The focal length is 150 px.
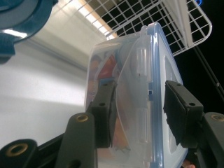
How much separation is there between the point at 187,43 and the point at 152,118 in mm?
260

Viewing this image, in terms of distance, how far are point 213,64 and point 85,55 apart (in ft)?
4.106

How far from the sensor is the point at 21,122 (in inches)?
6.21

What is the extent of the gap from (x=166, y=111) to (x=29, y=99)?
14.8 cm

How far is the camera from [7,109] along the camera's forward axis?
0.152m

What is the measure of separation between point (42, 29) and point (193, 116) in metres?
0.226

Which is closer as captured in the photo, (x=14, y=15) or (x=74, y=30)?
(x=14, y=15)

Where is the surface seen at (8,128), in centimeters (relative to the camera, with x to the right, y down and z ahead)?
(-9.3, 4.0, 14.6)

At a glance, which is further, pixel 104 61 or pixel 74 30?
pixel 74 30

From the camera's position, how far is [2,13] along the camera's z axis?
0.109m

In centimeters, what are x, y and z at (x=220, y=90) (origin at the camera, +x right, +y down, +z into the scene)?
(86.2, 5.3, 112.9)

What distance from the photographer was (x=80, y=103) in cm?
24.7

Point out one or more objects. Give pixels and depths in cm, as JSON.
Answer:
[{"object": "box", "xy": [135, 94], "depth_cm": 10.6}]

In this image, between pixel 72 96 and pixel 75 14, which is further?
pixel 75 14

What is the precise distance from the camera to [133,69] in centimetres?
11.6

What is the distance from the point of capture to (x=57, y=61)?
0.241 m

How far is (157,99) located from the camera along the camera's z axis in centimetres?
9.7

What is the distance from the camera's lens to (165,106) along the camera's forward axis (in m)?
0.099
